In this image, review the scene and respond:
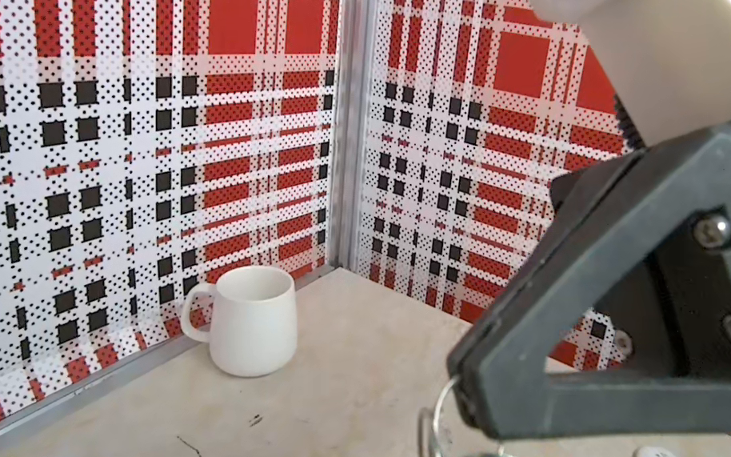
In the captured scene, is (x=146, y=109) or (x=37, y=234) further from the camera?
(x=146, y=109)

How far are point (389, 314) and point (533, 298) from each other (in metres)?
0.655

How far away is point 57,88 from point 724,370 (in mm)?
568

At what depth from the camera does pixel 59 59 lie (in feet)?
1.713

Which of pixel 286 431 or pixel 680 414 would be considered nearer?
pixel 680 414

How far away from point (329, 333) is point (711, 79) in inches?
24.02

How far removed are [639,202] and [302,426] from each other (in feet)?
1.649

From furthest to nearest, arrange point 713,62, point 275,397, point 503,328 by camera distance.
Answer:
1. point 275,397
2. point 713,62
3. point 503,328

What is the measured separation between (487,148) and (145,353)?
0.486m

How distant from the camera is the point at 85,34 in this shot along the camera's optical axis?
1.742 ft

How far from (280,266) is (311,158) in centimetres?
16.1

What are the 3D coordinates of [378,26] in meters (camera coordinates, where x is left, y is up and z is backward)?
(-0.026, 0.281, -0.791)

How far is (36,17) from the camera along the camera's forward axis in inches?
19.50

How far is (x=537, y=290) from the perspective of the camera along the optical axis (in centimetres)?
10.9

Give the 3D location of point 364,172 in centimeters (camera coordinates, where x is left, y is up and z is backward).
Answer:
(-0.6, 8.7, -88.0)

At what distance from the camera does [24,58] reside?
0.499 meters

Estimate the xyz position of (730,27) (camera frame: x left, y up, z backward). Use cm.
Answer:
(-9.2, 4.7, -12.1)

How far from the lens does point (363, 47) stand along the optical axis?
31.69 inches

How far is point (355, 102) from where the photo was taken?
2.749ft

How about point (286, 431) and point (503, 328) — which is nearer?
point (503, 328)

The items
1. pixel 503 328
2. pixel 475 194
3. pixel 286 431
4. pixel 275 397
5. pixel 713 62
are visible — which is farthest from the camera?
pixel 475 194

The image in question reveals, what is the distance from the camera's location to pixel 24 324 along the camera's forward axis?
23.09 inches

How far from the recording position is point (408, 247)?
0.867 m
